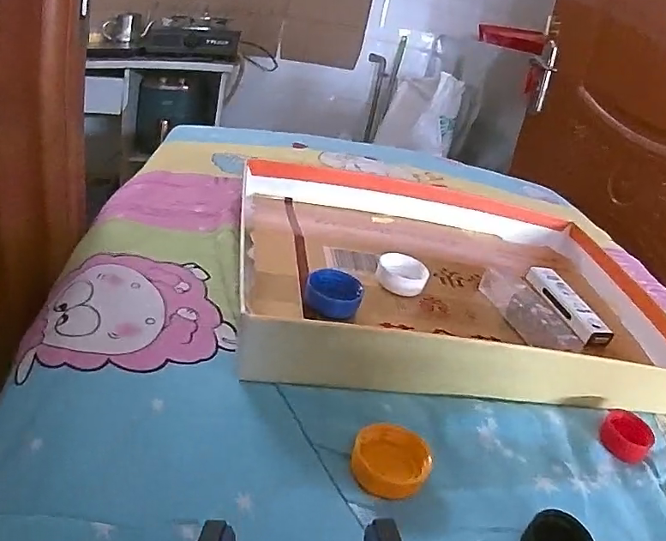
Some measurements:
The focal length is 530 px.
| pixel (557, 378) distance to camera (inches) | 9.6 |
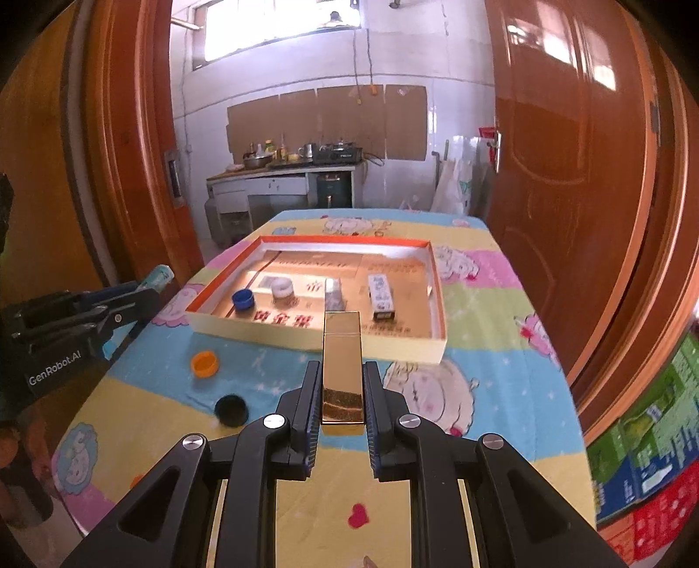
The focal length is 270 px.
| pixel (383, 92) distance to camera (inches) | 65.8 |
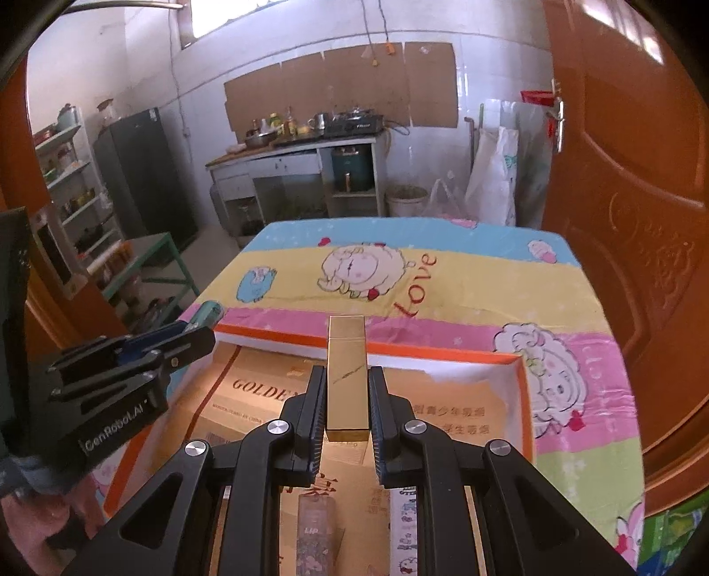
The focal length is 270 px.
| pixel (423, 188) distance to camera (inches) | 70.3 |
